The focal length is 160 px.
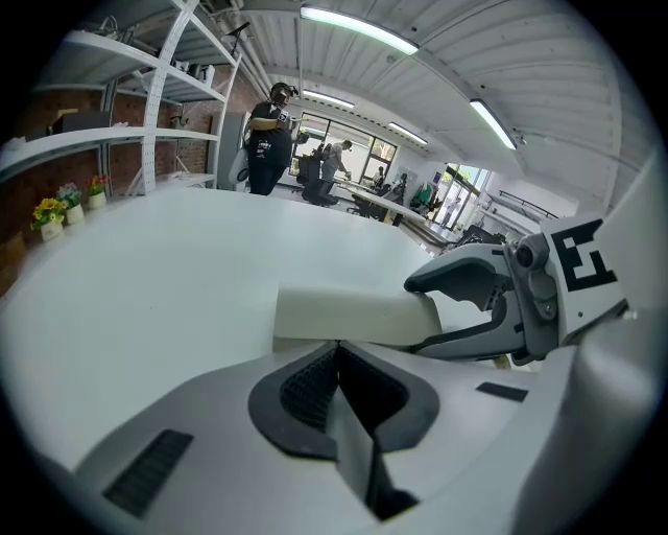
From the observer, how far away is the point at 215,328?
10.0 cm

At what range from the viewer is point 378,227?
0.48m

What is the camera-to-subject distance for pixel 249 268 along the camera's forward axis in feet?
0.55

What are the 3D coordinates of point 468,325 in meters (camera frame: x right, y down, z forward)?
(0.201, 0.089, 0.185)

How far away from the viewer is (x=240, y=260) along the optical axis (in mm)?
174

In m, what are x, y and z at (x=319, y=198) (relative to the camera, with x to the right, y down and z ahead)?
(-0.223, -1.110, 2.438)

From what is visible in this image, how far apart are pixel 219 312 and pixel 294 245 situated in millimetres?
152

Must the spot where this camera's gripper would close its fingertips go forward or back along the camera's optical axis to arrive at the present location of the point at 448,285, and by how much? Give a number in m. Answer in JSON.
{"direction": "forward", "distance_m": 0.053}

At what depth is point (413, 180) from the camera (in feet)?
15.98

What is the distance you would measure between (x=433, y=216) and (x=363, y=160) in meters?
3.60

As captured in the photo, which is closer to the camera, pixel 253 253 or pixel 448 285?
pixel 448 285

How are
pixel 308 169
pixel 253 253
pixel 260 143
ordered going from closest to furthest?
pixel 253 253 → pixel 260 143 → pixel 308 169

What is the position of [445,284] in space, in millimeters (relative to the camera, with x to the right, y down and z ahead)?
(132, 22, 163)

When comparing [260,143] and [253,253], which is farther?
[260,143]

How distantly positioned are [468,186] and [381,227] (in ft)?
24.82

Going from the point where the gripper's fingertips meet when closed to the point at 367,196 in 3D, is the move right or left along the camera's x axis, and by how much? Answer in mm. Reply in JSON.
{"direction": "right", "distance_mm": 334}

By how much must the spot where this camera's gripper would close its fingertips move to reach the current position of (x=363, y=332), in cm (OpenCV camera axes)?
(1.8, 0.4, 1.7)

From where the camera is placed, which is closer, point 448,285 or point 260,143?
point 448,285

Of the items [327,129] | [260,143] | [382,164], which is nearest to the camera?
[260,143]

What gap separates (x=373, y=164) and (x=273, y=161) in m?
4.81

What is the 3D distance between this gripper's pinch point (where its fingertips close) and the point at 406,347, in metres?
0.07

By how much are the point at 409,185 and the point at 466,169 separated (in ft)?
8.94

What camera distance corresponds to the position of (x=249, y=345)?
9.9cm

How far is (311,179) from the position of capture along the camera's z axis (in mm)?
2215

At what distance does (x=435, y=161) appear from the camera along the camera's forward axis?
441.9 cm

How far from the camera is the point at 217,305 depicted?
11.6 cm
